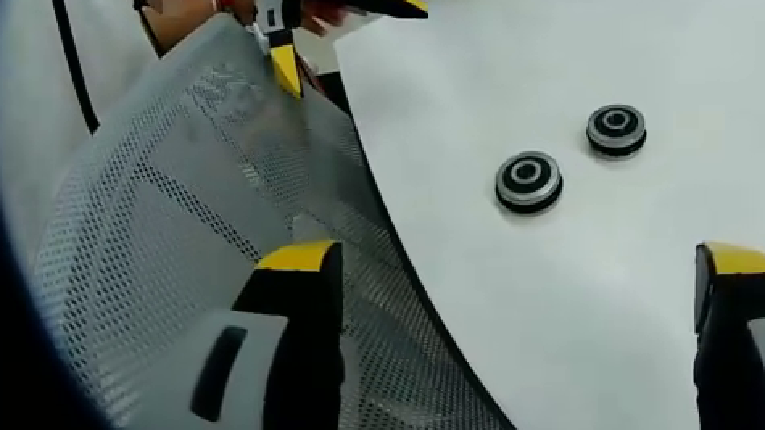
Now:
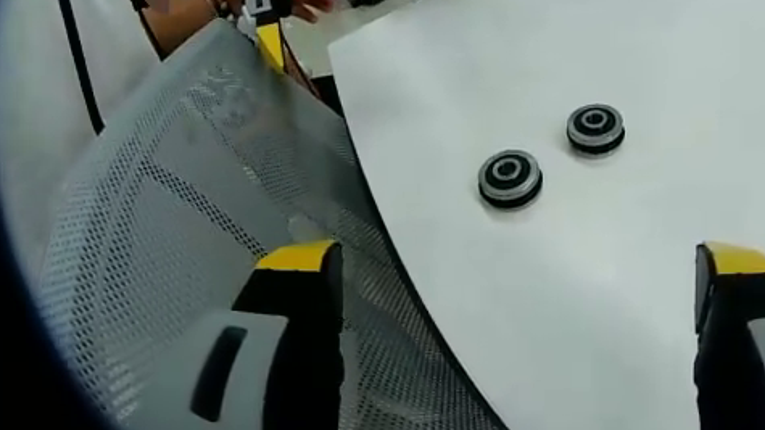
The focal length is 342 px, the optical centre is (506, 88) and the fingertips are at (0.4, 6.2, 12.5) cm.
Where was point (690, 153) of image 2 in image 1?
[709, 155]
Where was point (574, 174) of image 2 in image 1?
[594, 177]
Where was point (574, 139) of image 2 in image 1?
[594, 140]
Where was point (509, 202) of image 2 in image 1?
[528, 207]
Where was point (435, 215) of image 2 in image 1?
[449, 220]
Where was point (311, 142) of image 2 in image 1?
[317, 142]
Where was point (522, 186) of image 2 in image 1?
[542, 189]
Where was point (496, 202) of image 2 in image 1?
[514, 206]
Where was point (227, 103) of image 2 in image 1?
[231, 100]
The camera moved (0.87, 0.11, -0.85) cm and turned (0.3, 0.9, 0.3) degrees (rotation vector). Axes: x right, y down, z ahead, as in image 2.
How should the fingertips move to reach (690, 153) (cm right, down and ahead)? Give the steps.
Match in image 1: (709, 155)
Lens distortion: too large to triangulate
Depth ≈ 21.8 cm
Right of the camera ≈ 13.2 cm
Down from the camera ≈ 4.7 cm
From the fingertips = (right, down, depth) − fingertips = (13.2, 4.7, 21.8) − (0.4, 6.2, 12.5) = (12.8, -1.5, 9.3) cm
Between the fingers? no
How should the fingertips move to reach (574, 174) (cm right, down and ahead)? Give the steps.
Match in image 1: (594, 177)
Lens distortion: too large to triangulate
Depth ≈ 23.2 cm
Right of the camera ≈ 4.7 cm
Down from the camera ≈ 6.1 cm
From the fingertips = (right, down, depth) − fingertips = (4.7, 6.1, 23.2) − (0.4, 6.2, 12.5) = (4.3, -0.1, 10.7) cm
Between the fingers? no
